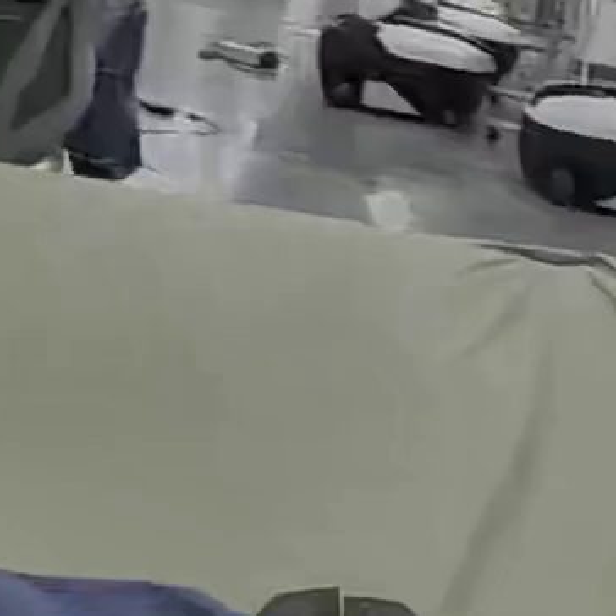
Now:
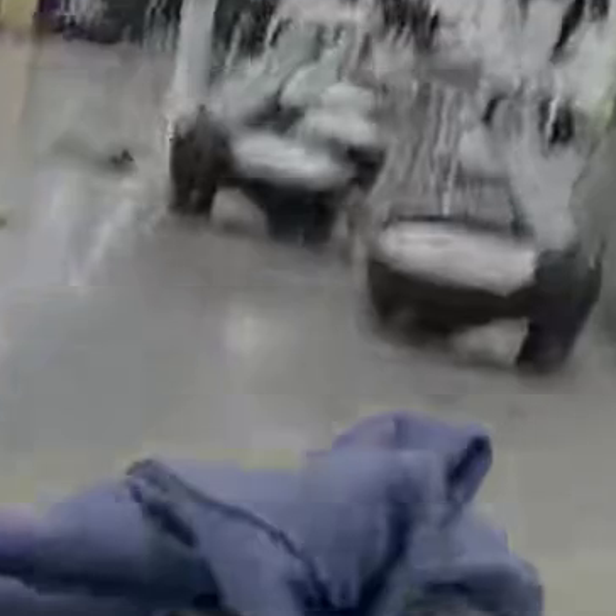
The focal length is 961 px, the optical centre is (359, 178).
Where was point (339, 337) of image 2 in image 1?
[498, 202]
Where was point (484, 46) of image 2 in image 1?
out of view
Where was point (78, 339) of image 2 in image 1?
[254, 210]
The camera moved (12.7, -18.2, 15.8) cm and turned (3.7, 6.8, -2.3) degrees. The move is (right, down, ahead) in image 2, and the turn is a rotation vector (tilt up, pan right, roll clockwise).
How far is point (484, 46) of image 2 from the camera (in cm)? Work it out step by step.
In image 1: out of view, so can't triangulate
Depth: about 277.8 cm
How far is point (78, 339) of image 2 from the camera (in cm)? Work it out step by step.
In image 1: (254, 210)
Lens distortion: too large to triangulate
Depth: about 240.6 cm
